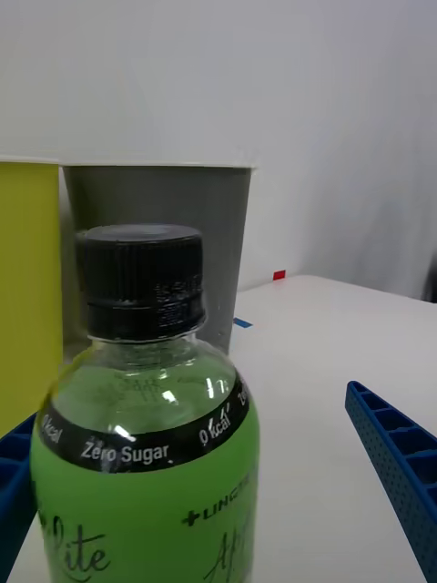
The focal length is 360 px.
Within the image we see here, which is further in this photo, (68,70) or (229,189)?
(68,70)

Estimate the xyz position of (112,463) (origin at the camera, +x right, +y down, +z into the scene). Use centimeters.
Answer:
(-2.1, 3.5, 7.3)

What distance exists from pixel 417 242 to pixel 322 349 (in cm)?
96.5

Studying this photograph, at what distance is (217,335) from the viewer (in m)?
0.413

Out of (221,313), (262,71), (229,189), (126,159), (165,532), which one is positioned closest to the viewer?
(165,532)

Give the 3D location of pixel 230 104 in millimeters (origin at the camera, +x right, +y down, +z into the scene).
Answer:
(22, -306, 576)

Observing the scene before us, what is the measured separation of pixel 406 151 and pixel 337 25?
1.525 ft

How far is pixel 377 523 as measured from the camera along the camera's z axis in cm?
23.6

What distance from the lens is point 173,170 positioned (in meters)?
0.302

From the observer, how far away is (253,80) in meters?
0.596

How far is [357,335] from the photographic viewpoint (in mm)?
527

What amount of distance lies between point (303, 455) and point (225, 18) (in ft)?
1.963

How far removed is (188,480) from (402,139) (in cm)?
116.7

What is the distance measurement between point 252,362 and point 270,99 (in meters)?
0.473

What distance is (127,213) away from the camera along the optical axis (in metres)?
0.317

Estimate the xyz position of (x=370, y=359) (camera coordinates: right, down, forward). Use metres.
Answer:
(0.198, 0.085, 0.461)

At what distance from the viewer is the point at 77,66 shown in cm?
41.3

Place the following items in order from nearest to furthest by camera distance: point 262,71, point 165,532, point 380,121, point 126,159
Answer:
point 165,532
point 126,159
point 262,71
point 380,121

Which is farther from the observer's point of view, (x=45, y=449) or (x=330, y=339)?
(x=330, y=339)

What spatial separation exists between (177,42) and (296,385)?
1.581 feet

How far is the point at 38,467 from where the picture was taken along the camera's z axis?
8.1 centimetres

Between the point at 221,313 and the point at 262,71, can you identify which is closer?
the point at 221,313

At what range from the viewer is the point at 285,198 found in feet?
2.393
